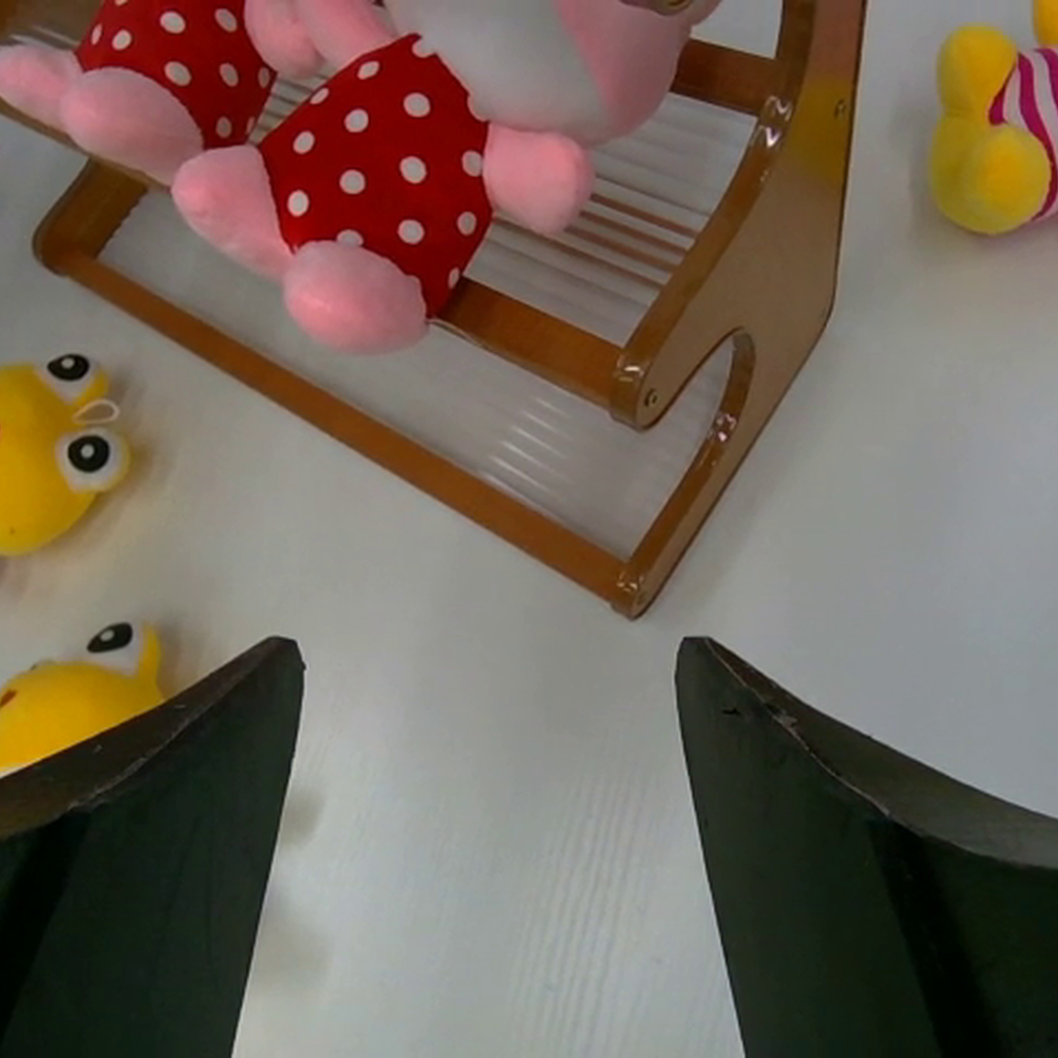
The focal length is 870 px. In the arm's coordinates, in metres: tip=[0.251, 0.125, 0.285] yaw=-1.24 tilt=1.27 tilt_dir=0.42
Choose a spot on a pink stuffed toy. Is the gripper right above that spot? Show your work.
Pink stuffed toy: at (461, 111)
Where the gripper would land: (664, 796)
Offset right in the picture ≈ -0.027 m
Offset up in the picture ≈ 0.190 m
Picture right, in the arm's axes = (cos(yaw), sin(yaw)) = (cos(-1.24), sin(-1.24)) = (0.325, -0.946)
Picture up, in the arm's axes = (-sin(yaw), cos(yaw)) = (0.946, 0.325)
Move = offset right × picture right + offset up × picture up = -0.027 × (0.325, -0.946) + 0.190 × (0.946, 0.325) = (0.171, 0.087) m
Target = tip + move = (0.251, 0.125) + (0.171, 0.087) = (0.422, 0.212) m
Distance to move = √(0.171² + 0.087²) = 0.192 m
Lined up (within 0.02 m)? 0.192 ≥ 0.02, so no
